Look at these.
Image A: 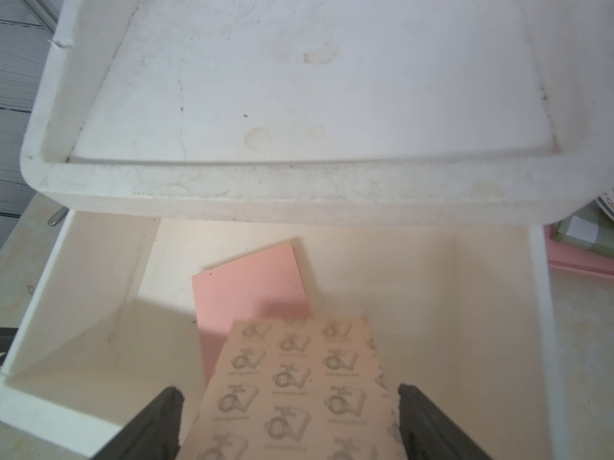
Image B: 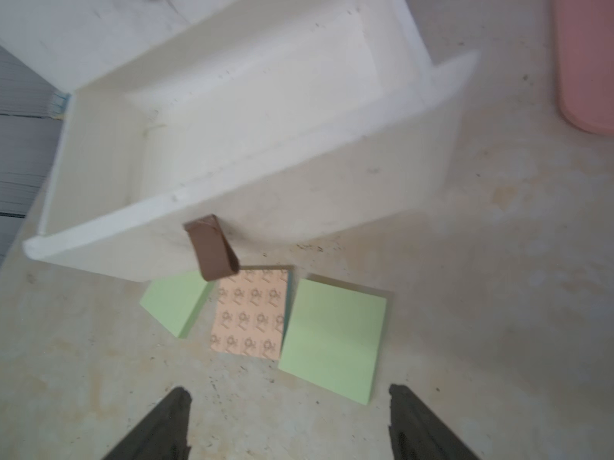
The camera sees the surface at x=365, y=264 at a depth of two hundred thirty-four millimetres.
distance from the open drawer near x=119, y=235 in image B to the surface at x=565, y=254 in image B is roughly two hundred ninety millimetres
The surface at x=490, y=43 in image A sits one hundred twenty-four millimetres from the camera.
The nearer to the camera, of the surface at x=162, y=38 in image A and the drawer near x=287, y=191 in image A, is the drawer near x=287, y=191 in image A.
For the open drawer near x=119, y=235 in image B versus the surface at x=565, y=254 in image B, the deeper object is the surface at x=565, y=254 in image B.
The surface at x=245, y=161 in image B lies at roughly one hundred seventeen millimetres from the camera.
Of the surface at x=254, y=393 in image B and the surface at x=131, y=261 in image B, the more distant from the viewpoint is the surface at x=254, y=393 in image B.
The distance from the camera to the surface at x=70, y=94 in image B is one hundred eighty-eight millimetres.
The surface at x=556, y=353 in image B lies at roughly one hundred seventy-five millimetres from the camera.
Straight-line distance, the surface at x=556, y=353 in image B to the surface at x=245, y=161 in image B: two hundred twenty-four millimetres.
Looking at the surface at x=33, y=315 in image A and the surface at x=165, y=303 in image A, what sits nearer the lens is the surface at x=33, y=315 in image A.
